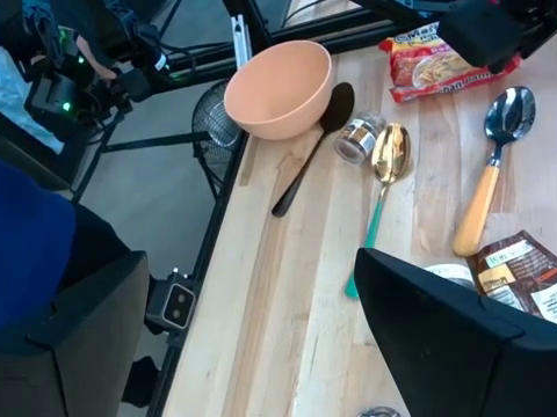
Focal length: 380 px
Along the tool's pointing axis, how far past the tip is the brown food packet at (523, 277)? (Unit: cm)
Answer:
That'd be 15.7 centimeters.
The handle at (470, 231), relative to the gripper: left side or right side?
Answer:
Easy: right.
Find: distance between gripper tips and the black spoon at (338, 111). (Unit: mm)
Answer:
I'd put it at 434 millimeters.
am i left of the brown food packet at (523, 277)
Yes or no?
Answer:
Yes
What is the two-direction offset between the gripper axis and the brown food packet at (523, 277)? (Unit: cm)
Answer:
Shift 22.2 centimeters to the right and 9.9 centimeters down.
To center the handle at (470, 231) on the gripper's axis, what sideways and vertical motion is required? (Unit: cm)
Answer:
To line the gripper up with the handle at (470, 231) in its own frame, it should move 21.7 centimeters to the right and 8.8 centimeters down.
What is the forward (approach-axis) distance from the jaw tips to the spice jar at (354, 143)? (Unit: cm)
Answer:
About 33.0 centimeters.
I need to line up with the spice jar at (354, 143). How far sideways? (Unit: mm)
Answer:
137 millimeters to the right.
